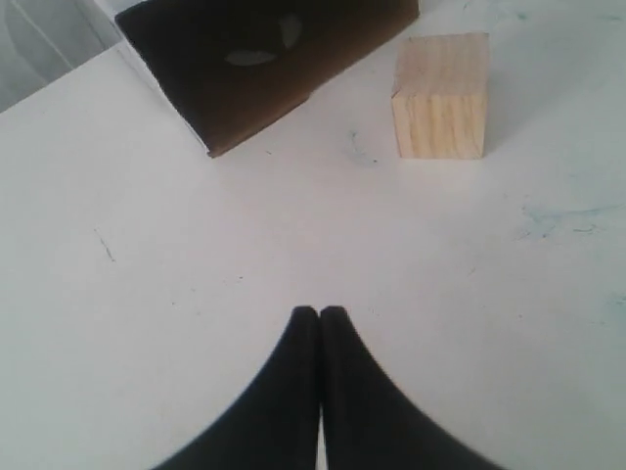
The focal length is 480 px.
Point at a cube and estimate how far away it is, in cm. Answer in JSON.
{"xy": [442, 72], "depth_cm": 32.4}
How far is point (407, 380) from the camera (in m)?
0.27
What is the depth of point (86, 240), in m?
0.39
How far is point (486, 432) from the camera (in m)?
0.25
